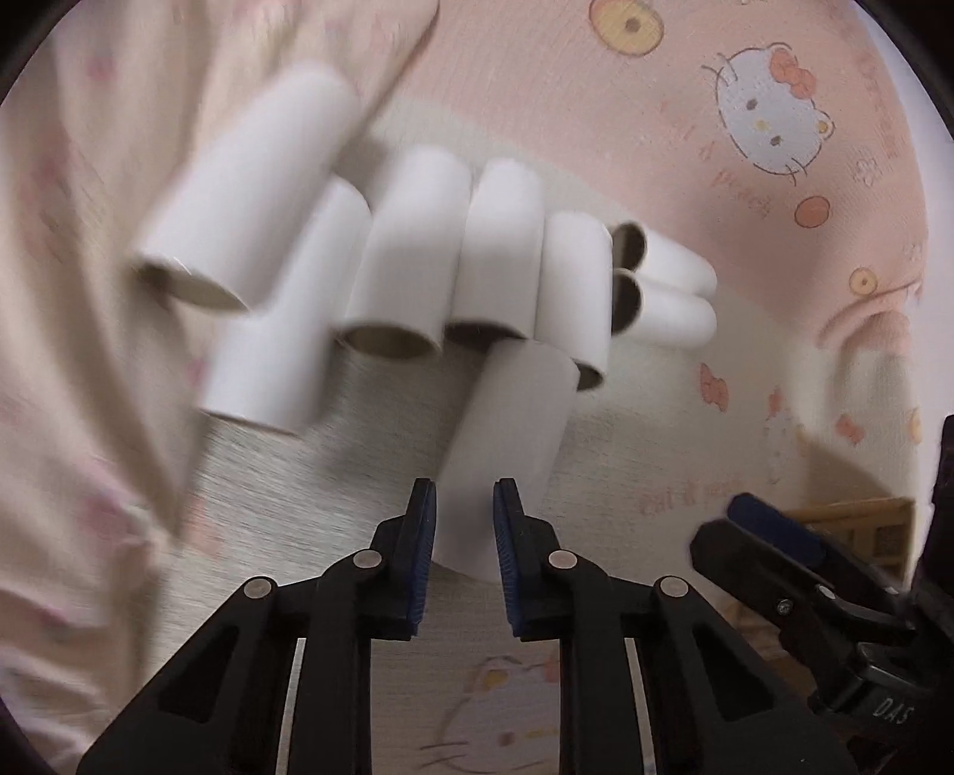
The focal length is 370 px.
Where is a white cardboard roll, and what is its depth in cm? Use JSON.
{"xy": [514, 418], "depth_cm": 14.1}
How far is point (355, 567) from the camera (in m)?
0.076
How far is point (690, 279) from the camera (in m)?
0.224
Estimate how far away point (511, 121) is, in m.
0.214
